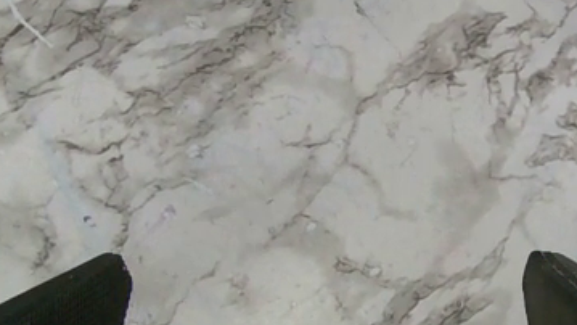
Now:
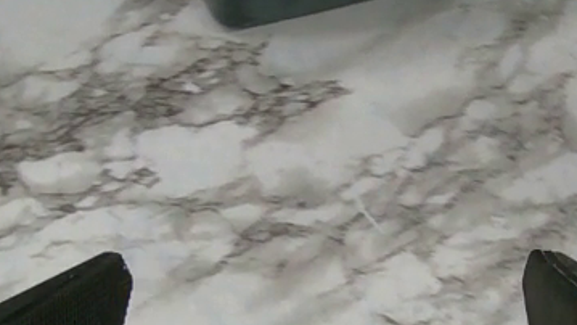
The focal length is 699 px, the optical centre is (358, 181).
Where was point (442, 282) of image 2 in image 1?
[133, 96]
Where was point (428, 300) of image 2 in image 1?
[117, 118]
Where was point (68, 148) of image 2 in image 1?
out of view
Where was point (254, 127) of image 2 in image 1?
out of view
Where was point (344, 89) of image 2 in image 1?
out of view
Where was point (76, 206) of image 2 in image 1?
out of view
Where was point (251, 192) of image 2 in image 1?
out of view
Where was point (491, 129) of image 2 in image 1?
out of view
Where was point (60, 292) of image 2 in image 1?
on the gripper
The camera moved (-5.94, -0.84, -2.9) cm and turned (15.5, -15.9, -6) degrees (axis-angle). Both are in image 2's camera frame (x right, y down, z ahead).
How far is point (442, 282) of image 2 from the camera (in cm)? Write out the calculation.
Match in image 1: (133, 96)
Lens distortion: small
With the camera's turn undone = (133, 96) rotated by (-15.5, 15.9, 6) degrees = (335, 275)
Disparity in x = 335 - 442 = -107 px
Pixels from centre = 335 - 358 = -23 px
Depth = (focal length * move right - pixels from centre * move ahead) / disparity = (699 * (-5.94) - (-23) * (-2.9)) / (-107) = (-4152.06 - 66.7) / (-107) = -4218.76 / (-107) = 39.4 cm
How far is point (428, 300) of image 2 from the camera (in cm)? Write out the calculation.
Match in image 1: (117, 118)
Lens distortion: small
With the camera's turn undone = (117, 118) rotated by (-15.5, 15.9, 6) degrees = (317, 294)
Disparity in x = 317 - 428 = -111 px
Pixels from centre = 317 - 358 = -41 px
Depth = (focal length * move right - pixels from centre * move ahead) / disparity = (699 * (-5.94) - (-41) * (-2.9)) / (-111) = (-4152.06 - 118.9) / (-111) = -4270.96 / (-111) = 38.5 cm
